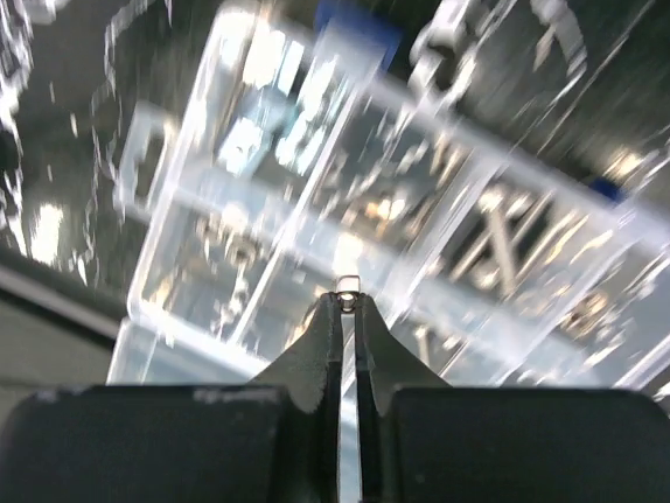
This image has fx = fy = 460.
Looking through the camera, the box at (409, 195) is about 19.3 centimeters away.
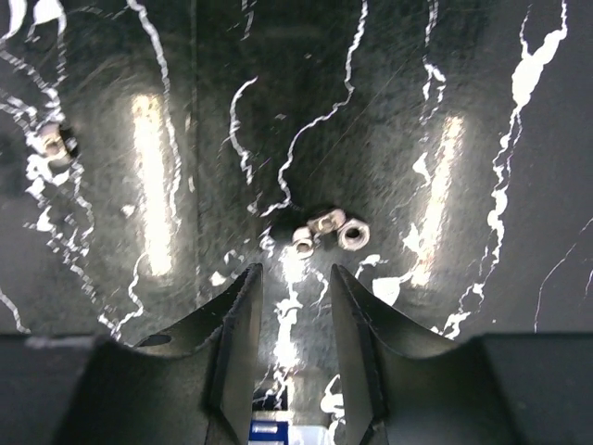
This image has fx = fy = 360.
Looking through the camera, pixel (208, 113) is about 13.8 centimeters away.
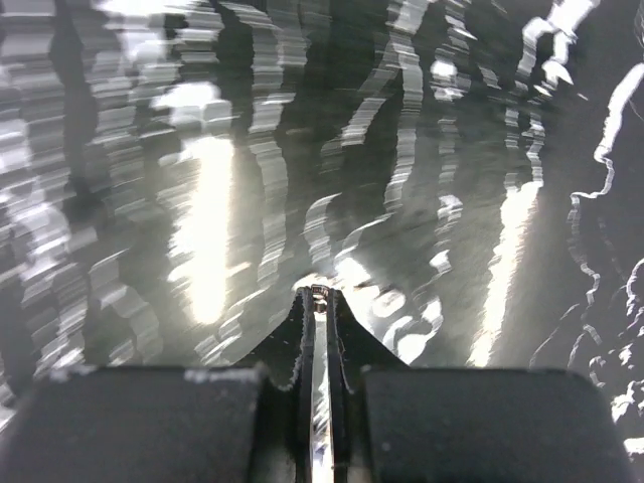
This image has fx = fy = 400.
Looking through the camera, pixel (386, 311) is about 24.6 centimeters away.
